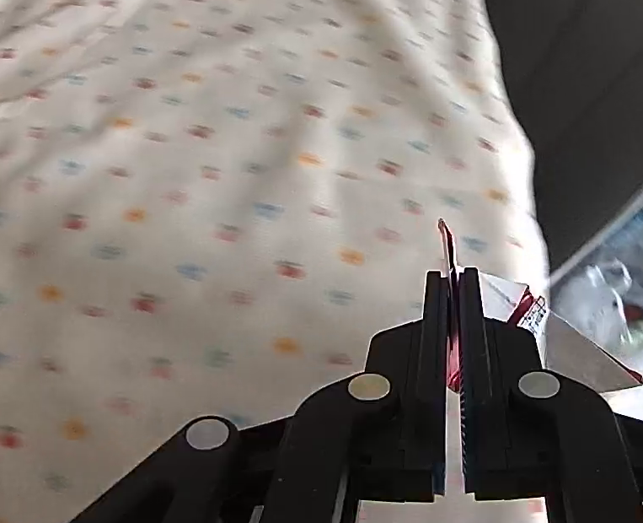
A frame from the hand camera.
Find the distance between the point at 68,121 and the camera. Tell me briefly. 9 inches from the camera.
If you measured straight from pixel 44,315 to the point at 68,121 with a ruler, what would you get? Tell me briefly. Just about 4 inches.
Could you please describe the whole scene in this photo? A black two-jawed gripper reaches up from the bottom of the view and holds the edge of a thin red and white item that looks like packaging. Behind it is a white cloth with rows of small red, orange and blue motifs, spread over a surface. A dark grey area lies beyond the cloth at the upper right, with some clear, shiny plastic-looking material at the right edge.
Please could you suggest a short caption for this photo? Black gripper pinching red and white packaging over patterned cloth
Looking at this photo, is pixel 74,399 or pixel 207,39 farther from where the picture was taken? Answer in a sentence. Pixel 207,39 is further.
